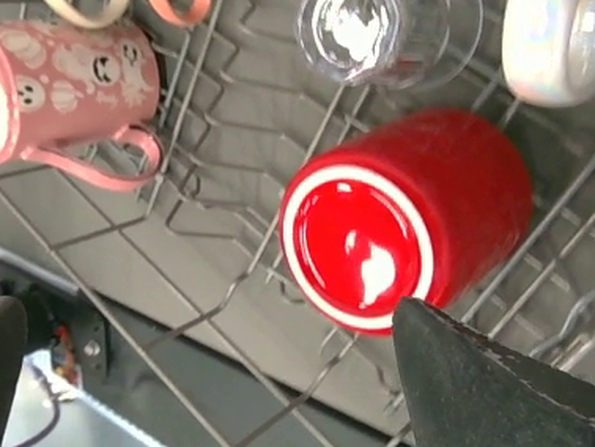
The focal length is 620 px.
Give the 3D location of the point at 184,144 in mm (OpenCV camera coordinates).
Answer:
(-81, -57, 436)

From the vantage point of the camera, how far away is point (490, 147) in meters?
0.279

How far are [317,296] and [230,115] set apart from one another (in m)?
0.173

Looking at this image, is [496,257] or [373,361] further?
[373,361]

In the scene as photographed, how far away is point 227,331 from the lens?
1.519ft

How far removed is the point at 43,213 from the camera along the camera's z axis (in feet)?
1.869

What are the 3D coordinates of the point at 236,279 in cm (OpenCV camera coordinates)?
(-4.4, 4.0, 43.8)

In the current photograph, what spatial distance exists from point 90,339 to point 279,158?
29.9 centimetres

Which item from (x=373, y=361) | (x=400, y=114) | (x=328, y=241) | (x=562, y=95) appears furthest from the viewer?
(x=373, y=361)

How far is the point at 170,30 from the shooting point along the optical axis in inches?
16.28

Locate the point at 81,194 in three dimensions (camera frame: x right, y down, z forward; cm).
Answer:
(-18.6, -2.5, 51.3)

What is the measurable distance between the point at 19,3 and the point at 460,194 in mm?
429

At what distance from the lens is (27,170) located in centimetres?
55.4

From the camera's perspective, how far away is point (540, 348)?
321 millimetres

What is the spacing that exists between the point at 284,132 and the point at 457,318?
0.148 m

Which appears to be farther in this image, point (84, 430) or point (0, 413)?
point (84, 430)

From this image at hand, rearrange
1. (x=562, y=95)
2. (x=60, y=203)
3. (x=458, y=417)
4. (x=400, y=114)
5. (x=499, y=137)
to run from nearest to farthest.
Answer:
1. (x=458, y=417)
2. (x=562, y=95)
3. (x=499, y=137)
4. (x=400, y=114)
5. (x=60, y=203)

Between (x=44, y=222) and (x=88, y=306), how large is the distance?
0.094 m

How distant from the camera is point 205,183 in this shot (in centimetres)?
43.4

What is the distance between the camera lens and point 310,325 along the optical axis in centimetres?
41.3

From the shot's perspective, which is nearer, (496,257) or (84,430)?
(496,257)

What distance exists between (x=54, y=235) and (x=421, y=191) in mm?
431

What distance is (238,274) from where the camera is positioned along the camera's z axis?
44.0 cm
